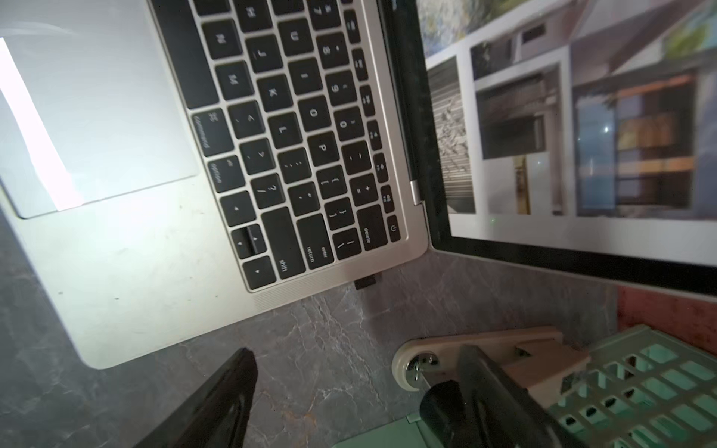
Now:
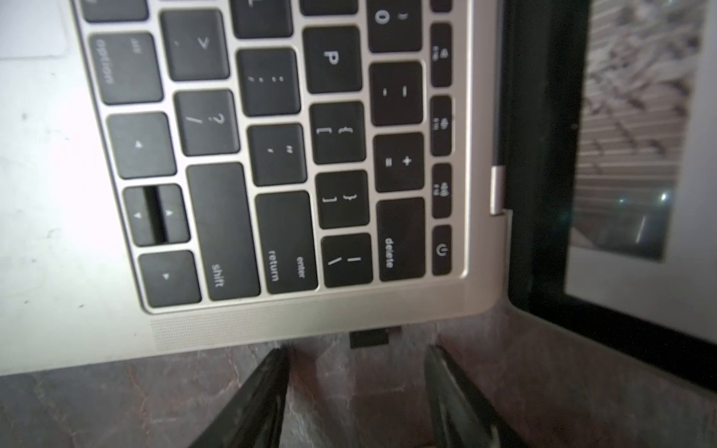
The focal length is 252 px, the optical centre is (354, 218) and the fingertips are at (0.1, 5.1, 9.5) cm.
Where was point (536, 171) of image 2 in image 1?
[429, 180]
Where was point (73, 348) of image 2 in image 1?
[214, 320]
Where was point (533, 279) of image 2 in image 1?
[439, 233]
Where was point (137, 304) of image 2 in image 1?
[244, 289]
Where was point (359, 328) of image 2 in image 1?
[359, 277]
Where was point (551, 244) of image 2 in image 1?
[442, 214]
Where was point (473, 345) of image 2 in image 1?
[423, 276]
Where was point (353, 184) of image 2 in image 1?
[343, 205]
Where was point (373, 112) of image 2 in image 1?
[347, 168]
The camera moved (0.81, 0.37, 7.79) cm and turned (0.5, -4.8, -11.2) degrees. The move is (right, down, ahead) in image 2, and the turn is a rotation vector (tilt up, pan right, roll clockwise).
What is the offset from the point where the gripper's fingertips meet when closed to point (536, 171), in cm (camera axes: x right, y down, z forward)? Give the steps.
Match in image 1: (429, 180)
Lens distortion: small
Corrected for the turn = (429, 180) rotated by (-0.5, 4.8, 11.2) degrees = (458, 199)
Disparity in x = 458 - 536 = -78 px
Pixels from centre = 458 - 354 = 104 px
Depth = (focal length · move right - pixels from centre · move ahead) / disparity = (252 · 0.81 - 104 · 7.79) / (-78) = (204.12 - 810.16) / (-78) = -606.04 / (-78) = 7.8 cm
Right of the camera = (x - centre x) · depth / focal length = (536 - 354) · 7.8 / 252 = 5.6 cm
Down from the camera = (y - centre y) · depth / focal length = (171 - 218) · 7.8 / 252 = -1.5 cm
Offset = (right, down, depth) - fingertips = (5.6, -1.5, 7.8) - (0.1, 5.1, 9.5) = (5.5, -6.6, -1.7) cm
Would closing now pinch that exact spot? no
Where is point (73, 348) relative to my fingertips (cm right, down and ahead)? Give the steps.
Match in image 1: (214, 320)
Lens distortion: small
Corrected for the turn = (214, 320) rotated by (-0.5, 4.8, 11.2) degrees = (224, 292)
Disparity in x = 224 - 73 = 151 px
Pixels from centre = 224 - 354 = -130 px
Depth = (focal length · move right - pixels from centre · move ahead) / disparity = (252 · 0.81 - (-130) · 7.79) / 151 = (204.12 - (-1012.7)) / 151 = 1216.82 / 151 = 8.1 cm
Right of the camera ≈ -9.1 cm
Down from the camera ≈ 3.9 cm
Offset = (right, down, depth) - fingertips = (-9.1, 3.9, 8.1) - (0.1, 5.1, 9.5) = (-9.2, -1.2, -1.4) cm
Would closing now pinch that exact spot? no
